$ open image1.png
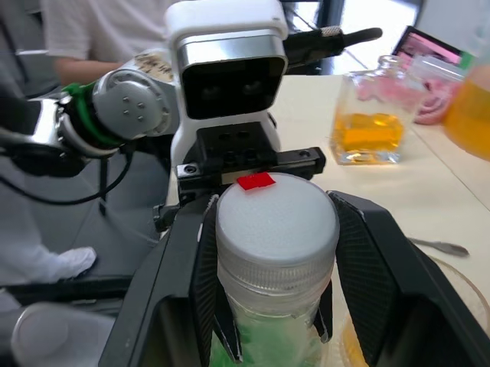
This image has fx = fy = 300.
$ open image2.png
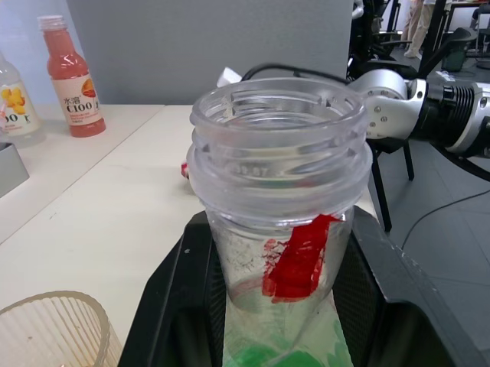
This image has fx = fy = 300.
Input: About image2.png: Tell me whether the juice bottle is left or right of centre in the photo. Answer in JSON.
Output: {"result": "left"}
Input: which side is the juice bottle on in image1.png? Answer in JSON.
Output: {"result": "right"}
